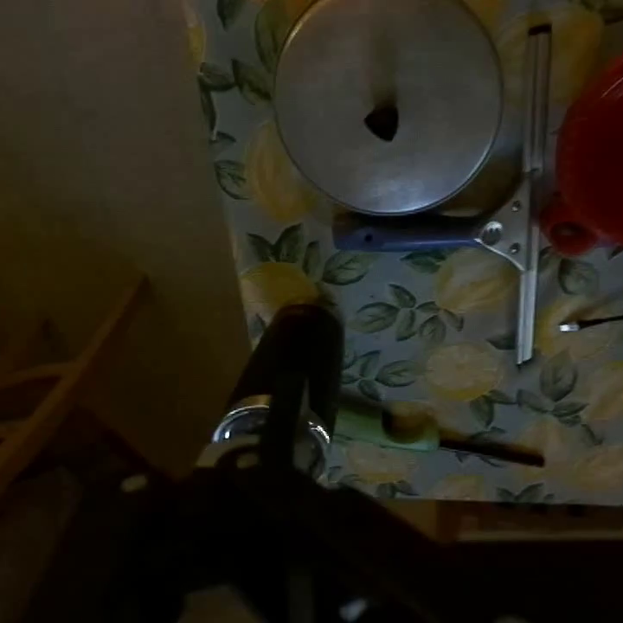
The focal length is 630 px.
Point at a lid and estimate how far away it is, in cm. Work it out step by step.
Location: (388, 76)
Endpoints: (275, 107), (501, 107)
Size in pixels = 501 - 275 = 226 px
Real size: about 15.3 cm
Depth = focal length * real size / size in pixels = 630 * 15.3 / 226 = 42.7 cm
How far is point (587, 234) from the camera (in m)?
0.514
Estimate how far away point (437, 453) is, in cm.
69.3
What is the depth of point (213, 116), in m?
0.513
